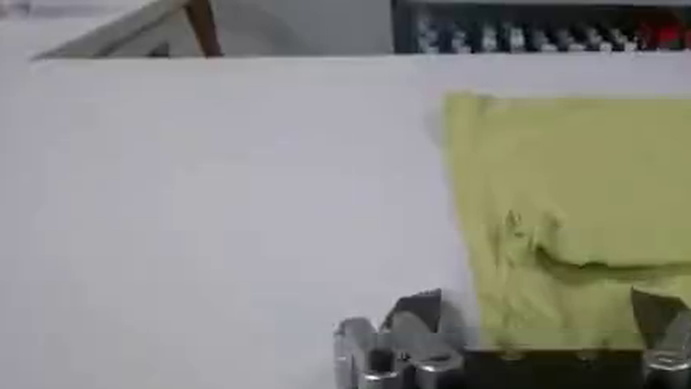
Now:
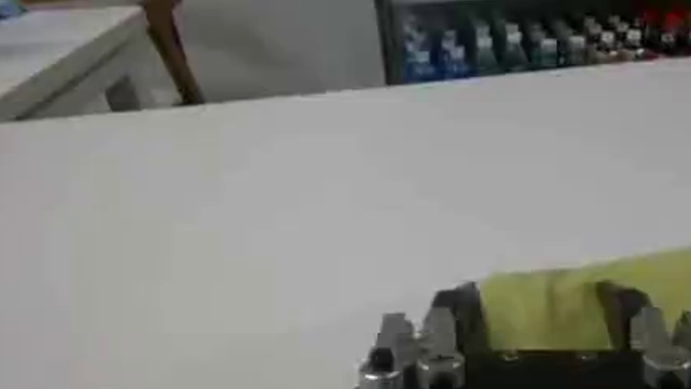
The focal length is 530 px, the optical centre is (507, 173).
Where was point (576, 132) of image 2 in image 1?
[518, 95]
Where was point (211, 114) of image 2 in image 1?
[231, 64]
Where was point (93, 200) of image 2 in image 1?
[135, 112]
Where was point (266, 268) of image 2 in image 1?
[257, 159]
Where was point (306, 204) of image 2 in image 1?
[294, 125]
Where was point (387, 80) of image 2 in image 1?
hidden
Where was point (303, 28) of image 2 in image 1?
[327, 22]
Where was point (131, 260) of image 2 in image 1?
[160, 148]
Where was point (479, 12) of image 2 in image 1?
[487, 17]
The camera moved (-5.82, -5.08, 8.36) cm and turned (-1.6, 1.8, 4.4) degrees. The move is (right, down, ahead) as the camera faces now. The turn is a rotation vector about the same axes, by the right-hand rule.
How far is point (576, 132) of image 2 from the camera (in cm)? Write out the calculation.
Same point in image 1: (518, 95)
Lens distortion: small
Corrected for the turn = (518, 95) rotated by (1.6, -1.8, -4.4) degrees = (495, 80)
Shift in x = 495 - 576 = -81 px
Pixels from centre = 495 - 507 = -12 px
Depth = (focal length * move right - pixels from centre * move ahead) / shift = (530 * (-5.82) - (-12) * 8.36) / (-81) = (-3084.6 - (-100.32)) / (-81) = -2984.28 / (-81) = 36.8 cm
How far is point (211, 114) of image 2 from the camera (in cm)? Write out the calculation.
Same point in image 1: (231, 64)
Lens distortion: small
Corrected for the turn = (231, 64) rotated by (1.6, -1.8, -4.4) degrees = (199, 69)
Shift in y = 69 - 114 = -45 px
Pixels from centre = 69 - 173 = -104 px
Depth = (focal length * move down - pixels from centre * move ahead) / shift = (530 * (-5.08) - (-104) * 8.36) / (-45) = (-2692.4 - (-869.44)) / (-45) = -1822.96 / (-45) = 40.5 cm
